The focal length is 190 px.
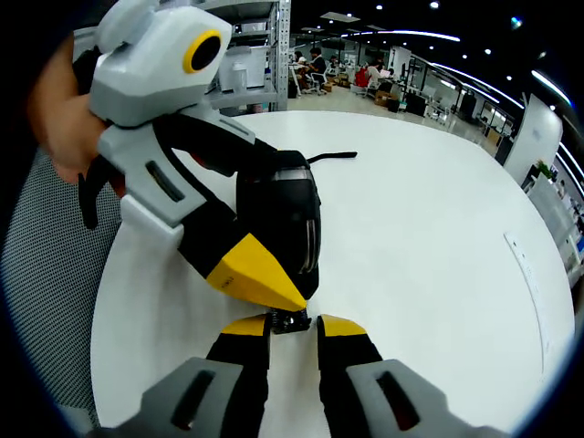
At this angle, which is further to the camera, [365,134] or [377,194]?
[365,134]

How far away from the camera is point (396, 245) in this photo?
0.547 feet

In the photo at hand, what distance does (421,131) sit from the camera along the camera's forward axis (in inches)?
16.66

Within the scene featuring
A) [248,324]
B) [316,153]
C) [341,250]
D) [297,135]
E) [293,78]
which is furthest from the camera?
[293,78]

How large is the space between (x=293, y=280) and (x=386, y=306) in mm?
81

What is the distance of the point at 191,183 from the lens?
0.077m

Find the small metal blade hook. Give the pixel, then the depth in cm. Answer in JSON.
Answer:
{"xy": [290, 321], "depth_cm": 11.1}

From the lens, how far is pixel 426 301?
12.8 centimetres

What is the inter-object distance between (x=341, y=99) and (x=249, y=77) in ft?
11.067

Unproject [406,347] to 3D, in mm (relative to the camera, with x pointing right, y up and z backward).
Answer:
(83, -91, -105)

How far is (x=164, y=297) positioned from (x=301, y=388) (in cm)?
12.6

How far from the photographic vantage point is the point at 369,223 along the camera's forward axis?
0.185 m

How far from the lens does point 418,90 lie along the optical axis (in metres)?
3.316

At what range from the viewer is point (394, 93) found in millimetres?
3137

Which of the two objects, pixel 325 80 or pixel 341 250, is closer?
pixel 341 250

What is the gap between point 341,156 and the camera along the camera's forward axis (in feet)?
0.867

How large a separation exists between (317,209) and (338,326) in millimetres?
61

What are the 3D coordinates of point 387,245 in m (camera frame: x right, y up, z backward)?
(0.087, -0.019, -0.167)
